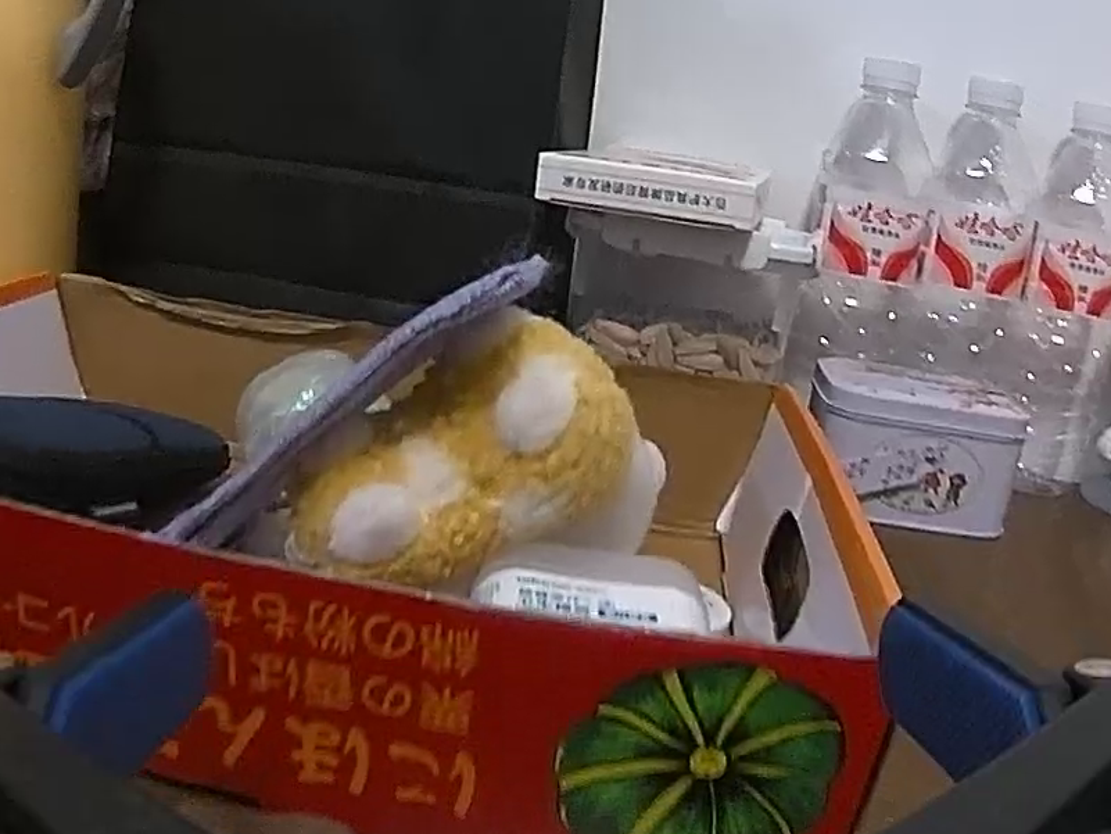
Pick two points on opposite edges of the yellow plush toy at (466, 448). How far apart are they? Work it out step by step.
Actual size ≈ 9.0 cm
Opposite edges: (302, 478), (634, 418)
Apparent size = sqrt((634 - 302)^2 + (478 - 418)^2) = 337 px
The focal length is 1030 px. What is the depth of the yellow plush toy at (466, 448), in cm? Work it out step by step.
Depth = focal length * actual size / apparent size = 1030 * 9.0 / 337 = 27.5 cm
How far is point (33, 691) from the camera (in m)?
0.091
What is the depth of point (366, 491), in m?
0.257
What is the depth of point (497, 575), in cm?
26.3
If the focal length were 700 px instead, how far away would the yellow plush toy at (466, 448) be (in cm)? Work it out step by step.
Depth = focal length * actual size / apparent size = 700 * 9.0 / 337 = 18.7 cm
